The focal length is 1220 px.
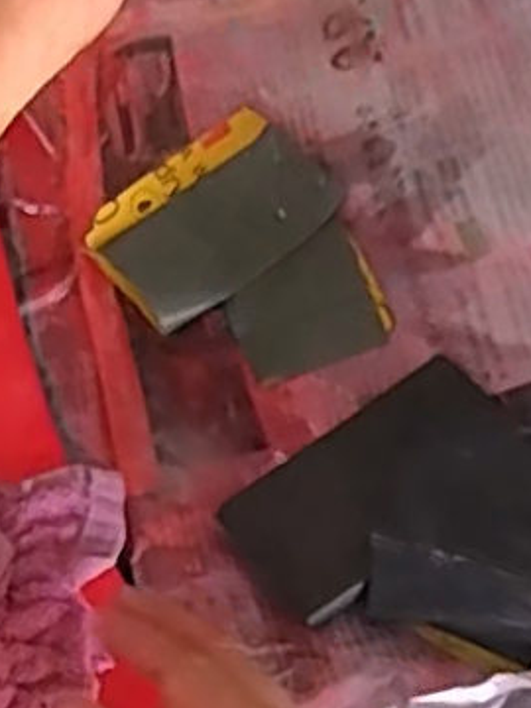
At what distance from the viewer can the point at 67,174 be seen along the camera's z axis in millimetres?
636

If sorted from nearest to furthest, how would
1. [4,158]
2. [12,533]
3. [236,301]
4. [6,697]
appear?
1. [6,697]
2. [12,533]
3. [236,301]
4. [4,158]

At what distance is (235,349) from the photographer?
1.888 ft

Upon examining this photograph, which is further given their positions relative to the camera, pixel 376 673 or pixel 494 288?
pixel 494 288

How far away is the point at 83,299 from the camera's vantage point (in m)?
0.605

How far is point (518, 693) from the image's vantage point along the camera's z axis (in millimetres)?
493

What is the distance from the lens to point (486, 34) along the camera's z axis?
24.17 inches

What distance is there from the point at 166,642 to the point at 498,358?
21.3 centimetres

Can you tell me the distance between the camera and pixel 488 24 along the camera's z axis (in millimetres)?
616

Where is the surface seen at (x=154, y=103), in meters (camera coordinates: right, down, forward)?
(-0.058, -0.129, 0.641)

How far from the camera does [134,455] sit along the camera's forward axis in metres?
0.566

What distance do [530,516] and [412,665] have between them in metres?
0.078

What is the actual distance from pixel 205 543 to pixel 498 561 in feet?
0.424

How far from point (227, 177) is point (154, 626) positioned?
261mm

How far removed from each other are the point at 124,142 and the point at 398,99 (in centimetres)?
13.8

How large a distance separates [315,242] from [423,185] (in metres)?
0.058

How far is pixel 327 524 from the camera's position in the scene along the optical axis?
1.707 ft

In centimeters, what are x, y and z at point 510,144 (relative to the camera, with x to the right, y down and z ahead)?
(11.1, -9.5, 58.5)

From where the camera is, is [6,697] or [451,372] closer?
[6,697]

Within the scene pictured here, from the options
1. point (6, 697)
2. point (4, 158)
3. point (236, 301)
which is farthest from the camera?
point (4, 158)

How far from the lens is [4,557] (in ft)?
1.614

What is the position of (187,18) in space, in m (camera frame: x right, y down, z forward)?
(-0.042, -0.176, 0.663)
